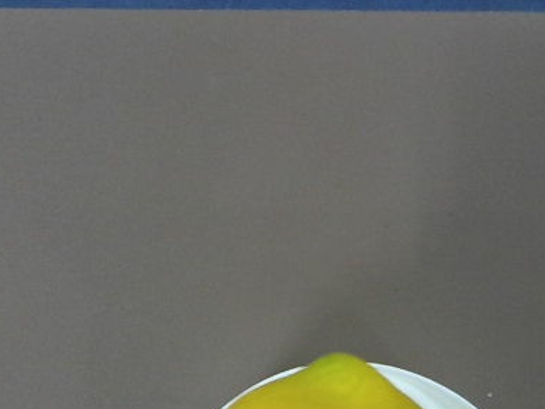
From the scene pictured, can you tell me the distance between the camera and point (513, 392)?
0.25m

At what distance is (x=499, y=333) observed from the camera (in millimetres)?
247

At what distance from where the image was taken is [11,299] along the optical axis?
255mm

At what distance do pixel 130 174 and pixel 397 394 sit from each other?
12.6 cm

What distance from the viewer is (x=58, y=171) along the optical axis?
255mm

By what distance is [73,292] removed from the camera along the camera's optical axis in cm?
25.4

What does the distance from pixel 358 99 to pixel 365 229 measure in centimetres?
5.0

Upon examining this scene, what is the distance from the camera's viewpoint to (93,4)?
0.832 ft

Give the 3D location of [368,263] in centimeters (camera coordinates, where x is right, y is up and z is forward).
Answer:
(3.6, -2.2, 25.0)

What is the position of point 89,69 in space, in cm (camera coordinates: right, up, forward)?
(-7.2, 5.3, 25.4)

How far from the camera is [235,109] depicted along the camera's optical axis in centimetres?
25.2

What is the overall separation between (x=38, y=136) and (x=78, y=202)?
3.0 centimetres

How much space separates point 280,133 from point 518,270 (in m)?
0.10

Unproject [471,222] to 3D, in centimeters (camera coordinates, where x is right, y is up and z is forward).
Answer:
(7.5, -0.7, 24.8)

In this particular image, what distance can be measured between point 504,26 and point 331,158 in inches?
3.30

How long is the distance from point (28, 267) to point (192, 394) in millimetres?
79

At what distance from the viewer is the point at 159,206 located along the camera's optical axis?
25.3cm

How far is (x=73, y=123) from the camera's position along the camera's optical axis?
0.834ft
